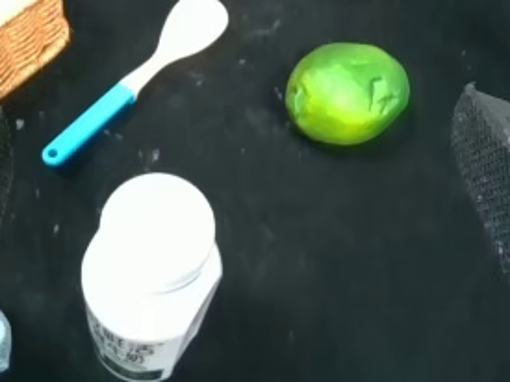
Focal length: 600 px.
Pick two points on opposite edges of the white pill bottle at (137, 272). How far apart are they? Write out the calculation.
Actual size ≈ 5.3 cm
Edges: (85, 251), (210, 302)
Size in the image = √((210 − 85)² + (302 − 251)²) = 135 px
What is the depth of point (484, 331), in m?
0.348
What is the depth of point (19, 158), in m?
0.379
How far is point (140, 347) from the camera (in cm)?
24.4
